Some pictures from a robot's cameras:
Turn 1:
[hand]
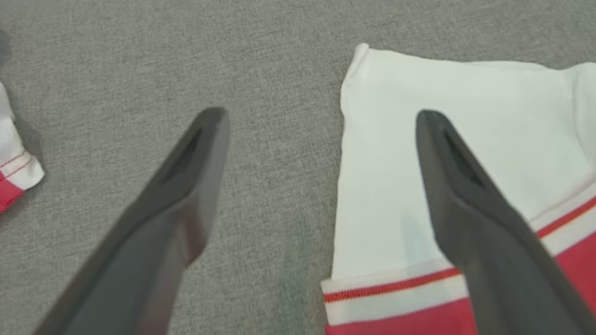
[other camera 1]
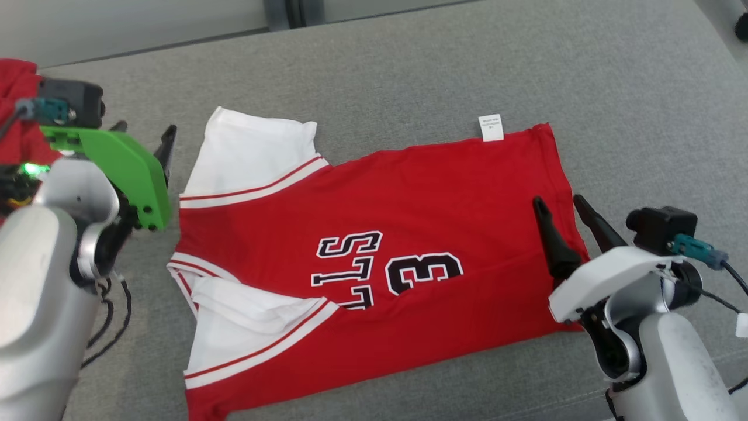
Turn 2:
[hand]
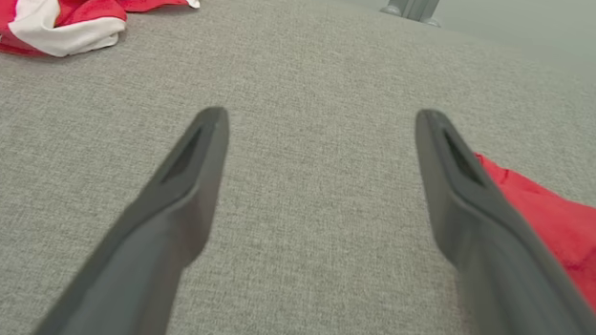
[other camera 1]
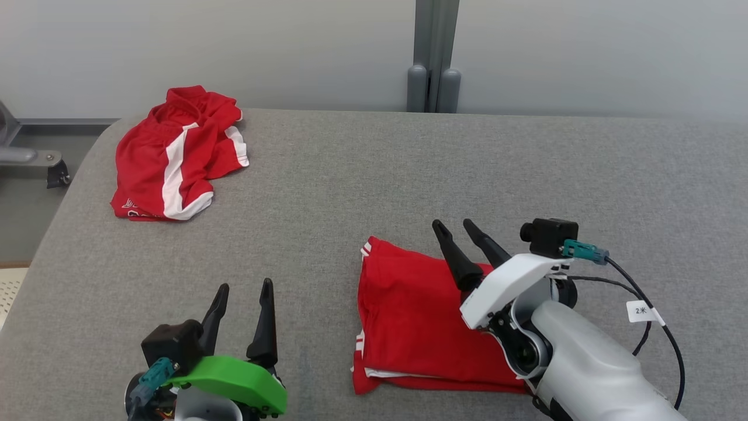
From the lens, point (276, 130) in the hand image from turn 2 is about 0.284 metres away.
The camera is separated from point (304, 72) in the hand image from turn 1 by 0.241 metres.
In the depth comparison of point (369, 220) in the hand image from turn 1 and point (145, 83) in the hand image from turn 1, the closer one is point (369, 220) in the hand image from turn 1.
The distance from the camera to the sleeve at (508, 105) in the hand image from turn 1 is 0.223 metres.
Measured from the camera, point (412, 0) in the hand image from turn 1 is 0.256 metres away.
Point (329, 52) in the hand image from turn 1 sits 0.245 metres from the camera.
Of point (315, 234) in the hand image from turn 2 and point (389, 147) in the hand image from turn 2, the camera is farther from point (389, 147) in the hand image from turn 2.
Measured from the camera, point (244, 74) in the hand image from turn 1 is 0.243 metres away.
